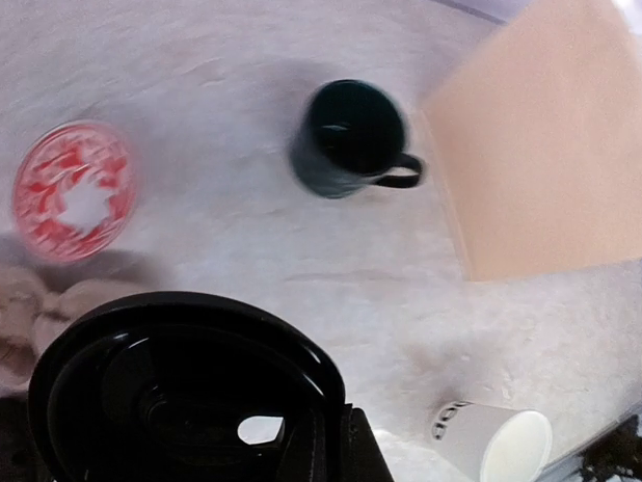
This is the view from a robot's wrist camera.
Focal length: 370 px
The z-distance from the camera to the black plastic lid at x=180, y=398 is 3 inches.
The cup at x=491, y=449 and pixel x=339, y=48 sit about 17 inches from each other.
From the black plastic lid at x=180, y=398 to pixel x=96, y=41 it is 16 inches.
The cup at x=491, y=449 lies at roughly 10 inches from the camera.
